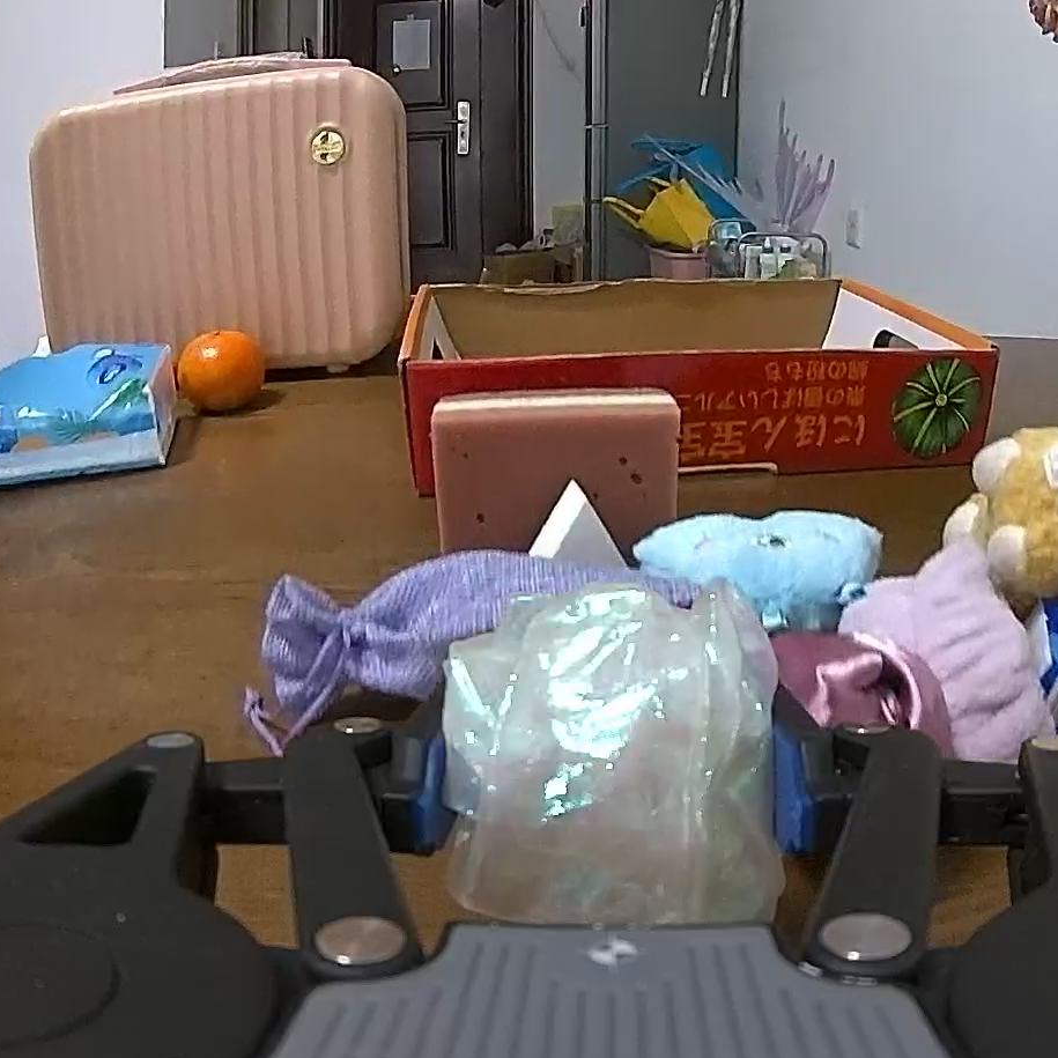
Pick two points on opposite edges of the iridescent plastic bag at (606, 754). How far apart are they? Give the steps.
Physical size ≈ 4.5 cm
Edge pixels: (448, 759), (769, 750)
Apparent size = √((769 − 448)² + (759 − 750)²) = 321 px
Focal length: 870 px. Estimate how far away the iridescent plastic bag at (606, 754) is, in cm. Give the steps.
Distance from the camera = focal length × physical size / apparent size = 870 × 4.5 / 321 = 12.2 cm
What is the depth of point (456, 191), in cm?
462.5
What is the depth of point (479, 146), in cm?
454.2
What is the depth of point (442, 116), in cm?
445.1
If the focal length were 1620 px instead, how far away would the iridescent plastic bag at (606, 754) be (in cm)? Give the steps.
Distance from the camera = focal length × physical size / apparent size = 1620 × 4.5 / 321 = 22.7 cm
